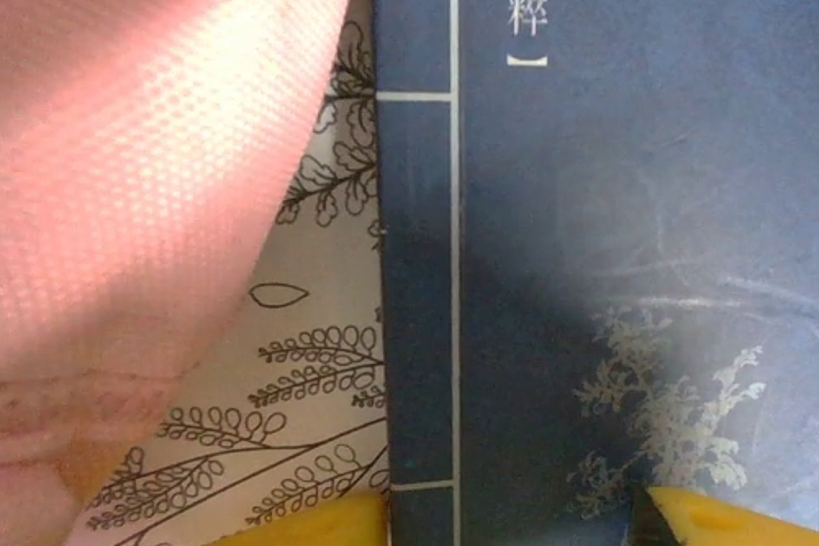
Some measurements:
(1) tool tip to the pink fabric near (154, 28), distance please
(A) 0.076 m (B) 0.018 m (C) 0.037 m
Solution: (A)
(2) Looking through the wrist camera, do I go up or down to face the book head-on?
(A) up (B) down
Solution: (A)
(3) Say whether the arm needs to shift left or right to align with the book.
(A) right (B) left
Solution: (A)
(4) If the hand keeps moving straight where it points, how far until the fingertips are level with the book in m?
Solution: 0.013 m.
